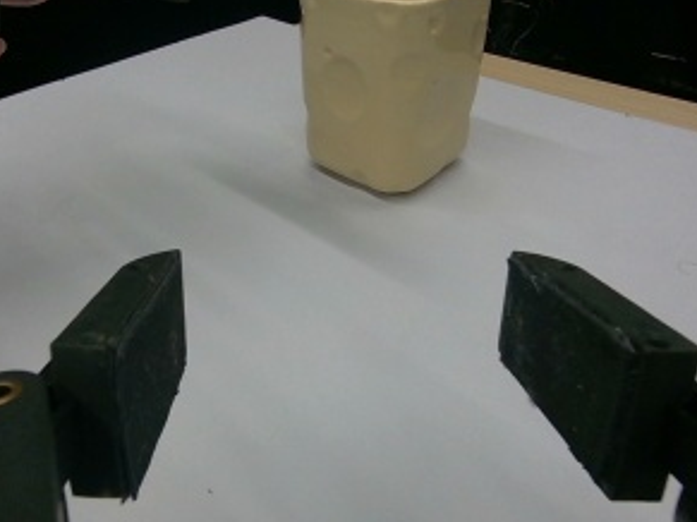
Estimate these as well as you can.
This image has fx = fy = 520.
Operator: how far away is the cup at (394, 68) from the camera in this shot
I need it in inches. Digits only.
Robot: 9.8
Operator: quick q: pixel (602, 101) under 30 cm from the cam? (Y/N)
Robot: N
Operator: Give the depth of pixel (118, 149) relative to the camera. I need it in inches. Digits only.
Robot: 13.9
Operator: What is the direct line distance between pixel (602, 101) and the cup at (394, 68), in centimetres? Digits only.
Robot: 27.8
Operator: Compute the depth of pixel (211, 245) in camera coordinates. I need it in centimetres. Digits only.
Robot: 27.3
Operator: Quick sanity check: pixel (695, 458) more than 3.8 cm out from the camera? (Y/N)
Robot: Y
